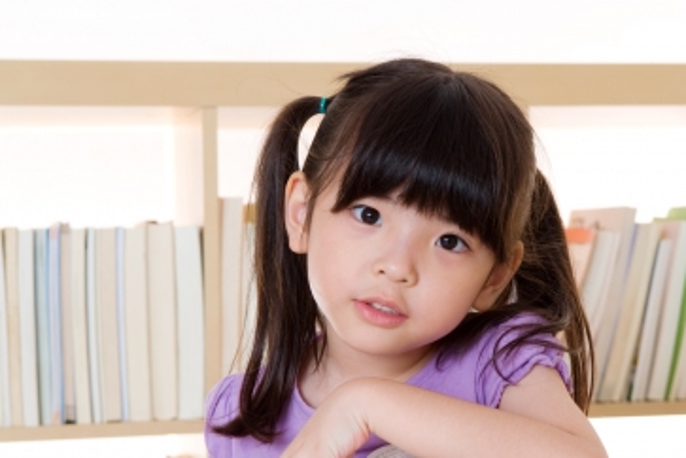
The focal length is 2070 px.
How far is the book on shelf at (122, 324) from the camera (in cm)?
209.7
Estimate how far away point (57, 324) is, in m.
2.08
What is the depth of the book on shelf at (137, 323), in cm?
209.8
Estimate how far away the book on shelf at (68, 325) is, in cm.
208.6
